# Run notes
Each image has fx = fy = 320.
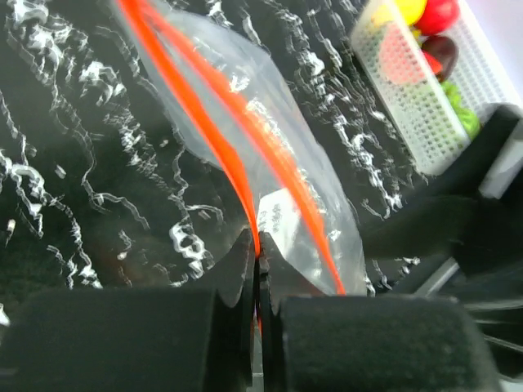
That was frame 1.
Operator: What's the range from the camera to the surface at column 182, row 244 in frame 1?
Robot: 13 inches
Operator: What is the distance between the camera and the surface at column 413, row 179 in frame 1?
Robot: 21 inches
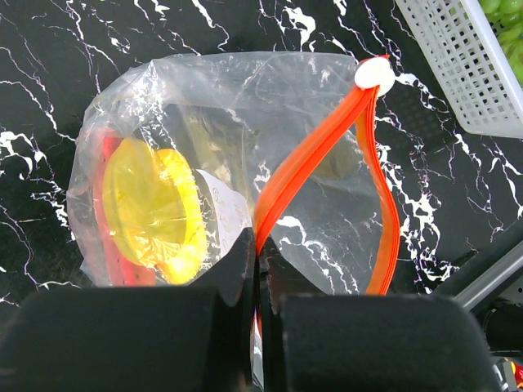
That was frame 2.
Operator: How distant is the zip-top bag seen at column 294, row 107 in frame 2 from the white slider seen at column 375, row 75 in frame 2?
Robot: 10 inches
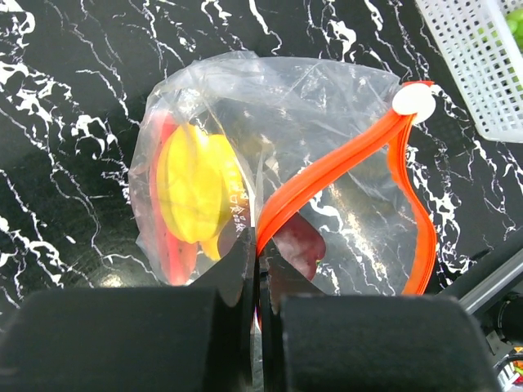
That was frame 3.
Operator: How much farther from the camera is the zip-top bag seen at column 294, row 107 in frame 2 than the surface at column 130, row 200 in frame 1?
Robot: 2 inches
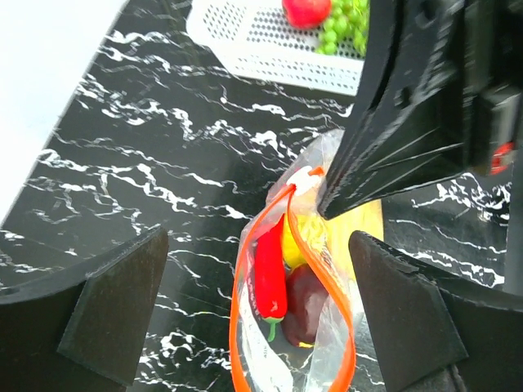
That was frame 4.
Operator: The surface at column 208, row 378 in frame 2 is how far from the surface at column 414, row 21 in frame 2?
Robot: 17 inches
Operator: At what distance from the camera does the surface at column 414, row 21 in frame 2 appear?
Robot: 14 inches
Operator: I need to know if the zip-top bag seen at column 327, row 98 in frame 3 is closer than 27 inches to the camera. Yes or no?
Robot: Yes
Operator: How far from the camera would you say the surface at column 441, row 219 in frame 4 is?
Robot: 17 inches
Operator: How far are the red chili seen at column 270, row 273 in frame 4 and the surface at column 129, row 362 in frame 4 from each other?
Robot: 8 inches
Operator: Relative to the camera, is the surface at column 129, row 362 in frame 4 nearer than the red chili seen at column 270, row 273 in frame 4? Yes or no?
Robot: Yes
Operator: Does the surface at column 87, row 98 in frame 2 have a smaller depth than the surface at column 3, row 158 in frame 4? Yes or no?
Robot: Yes
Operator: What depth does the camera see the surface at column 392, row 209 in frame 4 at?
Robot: 17 inches
